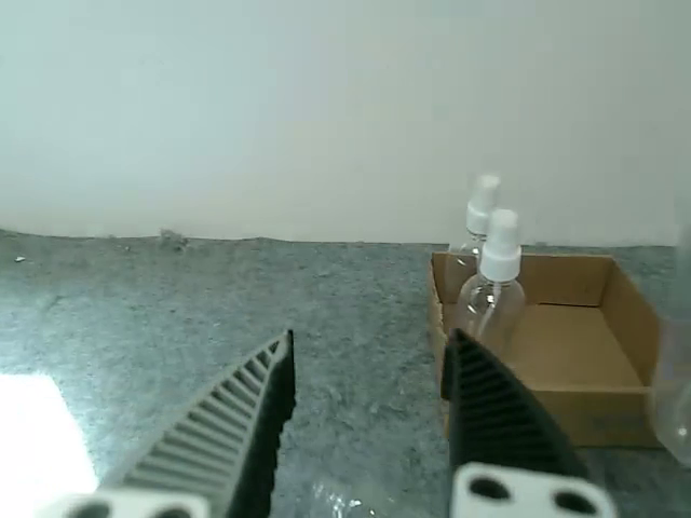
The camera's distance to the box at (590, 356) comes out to 450mm.
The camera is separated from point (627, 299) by 469mm.
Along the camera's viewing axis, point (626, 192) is 589mm out.
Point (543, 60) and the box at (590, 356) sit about 306mm from each other.
